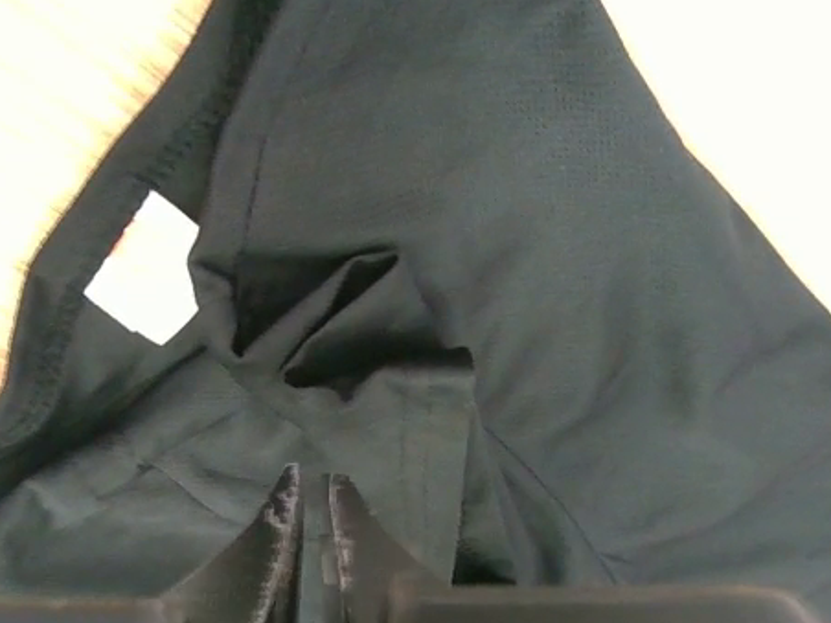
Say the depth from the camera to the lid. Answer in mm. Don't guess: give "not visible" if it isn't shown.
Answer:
not visible
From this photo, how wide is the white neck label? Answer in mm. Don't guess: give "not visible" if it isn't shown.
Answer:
21
